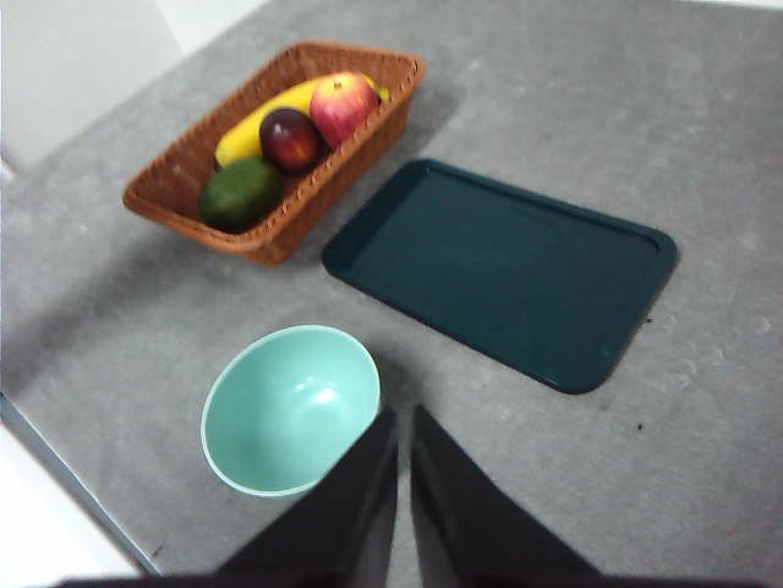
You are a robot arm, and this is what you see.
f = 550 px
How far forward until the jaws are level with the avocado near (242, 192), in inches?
About 16.0 inches, forward only.
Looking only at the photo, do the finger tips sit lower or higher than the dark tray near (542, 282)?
The finger tips are lower in the photo.
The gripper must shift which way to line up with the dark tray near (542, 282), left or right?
Hmm, right.
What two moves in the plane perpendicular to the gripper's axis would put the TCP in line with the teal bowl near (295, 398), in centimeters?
Move 7.9 centimeters left and 15.1 centimeters down.
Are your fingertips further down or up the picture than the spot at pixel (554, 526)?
In the picture, the fingertips appear further up.
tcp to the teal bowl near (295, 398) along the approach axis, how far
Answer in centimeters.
About 25.1 centimeters.
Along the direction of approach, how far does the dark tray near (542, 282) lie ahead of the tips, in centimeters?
Approximately 30.6 centimeters.
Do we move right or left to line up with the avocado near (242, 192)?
Pretty sure it's left.
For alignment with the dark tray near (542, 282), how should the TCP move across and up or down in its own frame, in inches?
Go 4.4 inches right and 3.1 inches down.
